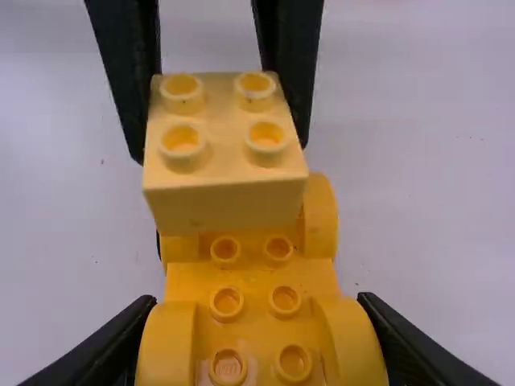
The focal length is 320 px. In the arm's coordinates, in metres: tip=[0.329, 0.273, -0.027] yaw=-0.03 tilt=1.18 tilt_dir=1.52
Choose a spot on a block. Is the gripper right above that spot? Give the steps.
Block: at (226, 169)
Going straight down, the gripper lands at: (260, 312)
Offset right in the image ≈ -0.008 m
Offset up in the image ≈ 0.008 m
Image right, in the arm's axes = (cos(yaw), sin(yaw)) = (cos(-0.03), sin(-0.03)) = (1.000, -0.030)
Image up, in the arm's axes = (-sin(yaw), cos(yaw)) = (0.030, 1.000)
Move = offset right × image right + offset up × image up = -0.008 × (1.000, -0.030) + 0.008 × (0.030, 1.000) = (-0.008, 0.008) m
New position = tip + move = (0.329, 0.273) + (-0.008, 0.008) = (0.321, 0.281) m
Length of the move = √((-0.008)² + 0.008²) = 0.011 m
Lined up (within 0.02 m)? 0.011 < 0.02, so yes
